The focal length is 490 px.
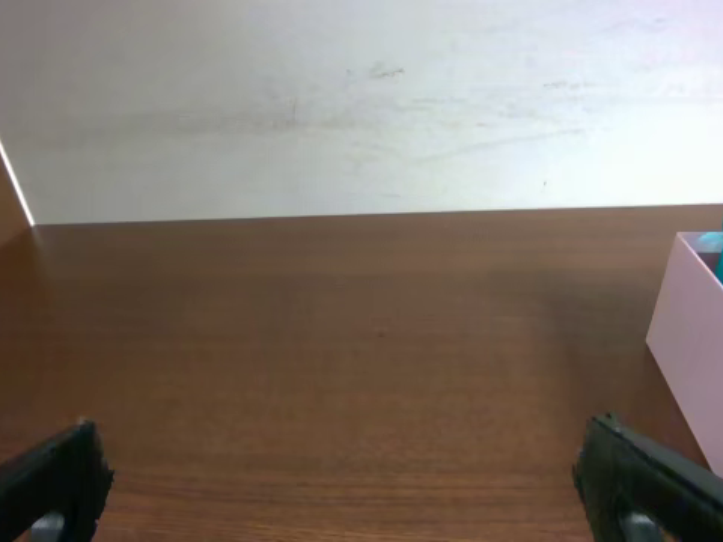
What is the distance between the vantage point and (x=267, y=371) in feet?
1.239

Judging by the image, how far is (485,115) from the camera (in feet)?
1.837

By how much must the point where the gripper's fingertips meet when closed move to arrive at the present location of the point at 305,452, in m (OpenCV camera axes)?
(-0.032, 0.081, 0.212)

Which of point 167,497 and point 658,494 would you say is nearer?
point 658,494

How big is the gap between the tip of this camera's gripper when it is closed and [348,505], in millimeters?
204

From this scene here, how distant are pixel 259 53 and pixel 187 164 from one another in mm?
171

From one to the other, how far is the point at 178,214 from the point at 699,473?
26.22 inches

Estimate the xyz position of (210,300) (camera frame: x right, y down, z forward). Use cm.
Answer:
(-14.8, 2.9, 47.4)

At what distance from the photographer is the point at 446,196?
61.3cm

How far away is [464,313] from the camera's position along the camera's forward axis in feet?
1.403

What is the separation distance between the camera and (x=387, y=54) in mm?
536

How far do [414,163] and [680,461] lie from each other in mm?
544

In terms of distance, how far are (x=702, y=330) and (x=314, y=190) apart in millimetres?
445

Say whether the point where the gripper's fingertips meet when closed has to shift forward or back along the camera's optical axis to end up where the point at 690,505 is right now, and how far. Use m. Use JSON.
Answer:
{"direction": "back", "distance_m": 0.028}

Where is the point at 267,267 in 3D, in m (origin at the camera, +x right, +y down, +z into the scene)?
(-0.102, -0.004, 0.525)

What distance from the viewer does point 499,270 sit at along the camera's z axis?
488 mm

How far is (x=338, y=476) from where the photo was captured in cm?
29.0

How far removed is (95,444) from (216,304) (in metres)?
0.387

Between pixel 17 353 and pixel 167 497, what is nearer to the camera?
pixel 167 497

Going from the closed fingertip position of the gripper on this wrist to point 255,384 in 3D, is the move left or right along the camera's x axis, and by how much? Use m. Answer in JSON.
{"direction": "left", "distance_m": 0.076}

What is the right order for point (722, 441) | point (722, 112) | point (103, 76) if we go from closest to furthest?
point (722, 441)
point (722, 112)
point (103, 76)

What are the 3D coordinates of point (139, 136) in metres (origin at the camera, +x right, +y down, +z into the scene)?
(-0.281, -0.170, 0.606)

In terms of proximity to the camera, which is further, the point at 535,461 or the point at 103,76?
the point at 103,76

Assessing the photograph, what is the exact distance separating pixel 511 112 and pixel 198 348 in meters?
0.419

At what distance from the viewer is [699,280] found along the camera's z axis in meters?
0.297

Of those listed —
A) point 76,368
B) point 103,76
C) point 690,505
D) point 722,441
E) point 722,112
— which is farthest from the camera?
point 103,76

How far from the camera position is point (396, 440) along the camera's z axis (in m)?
0.311
